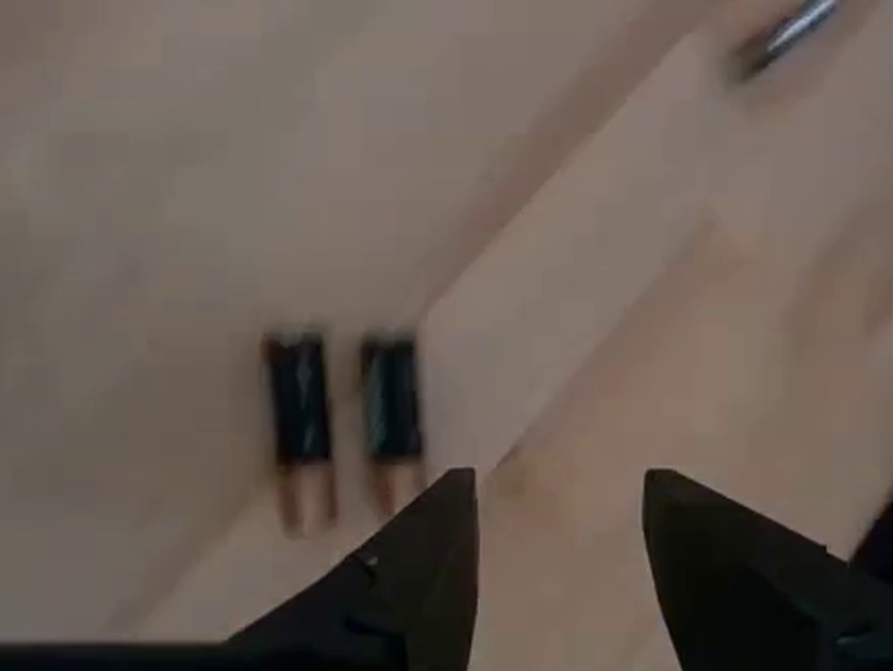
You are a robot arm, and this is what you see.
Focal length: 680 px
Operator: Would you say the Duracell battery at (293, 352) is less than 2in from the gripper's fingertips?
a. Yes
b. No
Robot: b
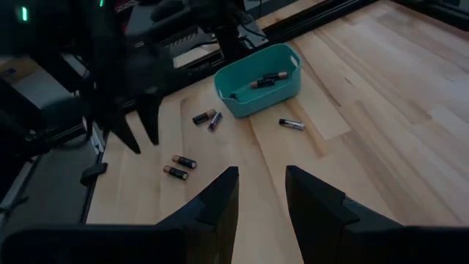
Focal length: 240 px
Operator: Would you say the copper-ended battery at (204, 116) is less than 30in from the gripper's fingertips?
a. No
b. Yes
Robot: b
